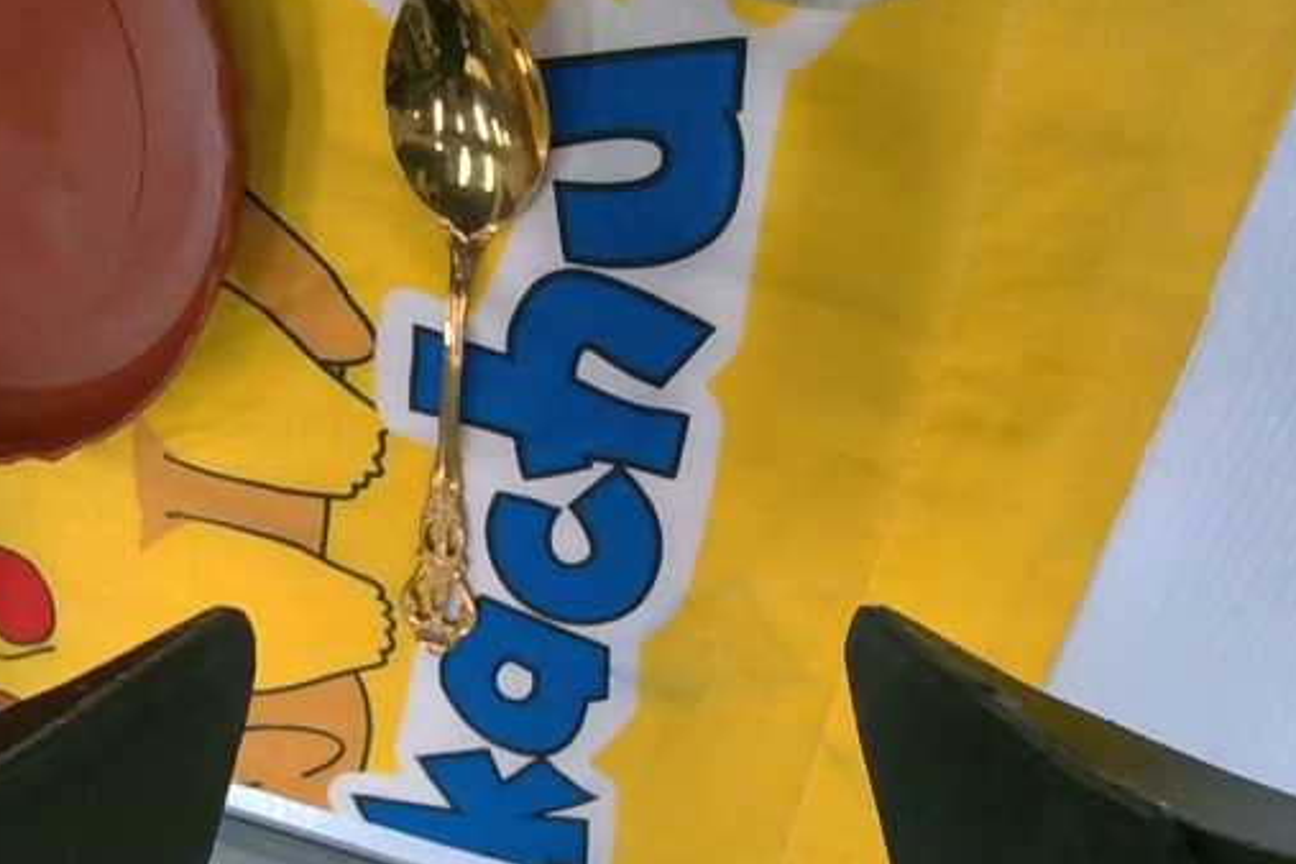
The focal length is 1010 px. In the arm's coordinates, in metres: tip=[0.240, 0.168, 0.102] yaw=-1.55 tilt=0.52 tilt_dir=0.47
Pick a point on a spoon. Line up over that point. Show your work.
Spoon: at (466, 108)
Where the gripper would land: (646, 428)
Error right in the picture ≈ -0.033 m
Error up in the picture ≈ 0.069 m
Picture right, in the arm's axes = (cos(yaw), sin(yaw)) = (cos(-1.55), sin(-1.55)) = (0.021, -1.000)
Picture up, in the arm's axes = (-sin(yaw), cos(yaw)) = (1.000, 0.021)
Move = error right × picture right + error up × picture up = -0.033 × (0.021, -1.000) + 0.069 × (1.000, 0.021) = (0.068, 0.034) m
New position = tip + move = (0.240, 0.168) + (0.068, 0.034) = (0.308, 0.202) m
Distance to move = √(0.068² + 0.034²) = 0.076 m
Lined up before the move (within 0.02 m)? 0.076 ≥ 0.02, so no
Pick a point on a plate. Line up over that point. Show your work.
Plate: at (1, 152)
Where the gripper would land: (646, 428)
Error right in the picture ≈ -0.156 m
Error up in the picture ≈ 0.057 m
Picture right, in the arm's axes = (cos(yaw), sin(yaw)) = (cos(-1.55), sin(-1.55)) = (0.021, -1.000)
Picture up, in the arm's axes = (-sin(yaw), cos(yaw)) = (1.000, 0.021)
Move = error right × picture right + error up × picture up = -0.156 × (0.021, -1.000) + 0.057 × (1.000, 0.021) = (0.054, 0.157) m
New position = tip + move = (0.240, 0.168) + (0.054, 0.157) = (0.294, 0.325) m
Distance to move = √(0.054² + 0.157²) = 0.166 m
Lined up before the move (within 0.02 m)? 0.166 ≥ 0.02, so no
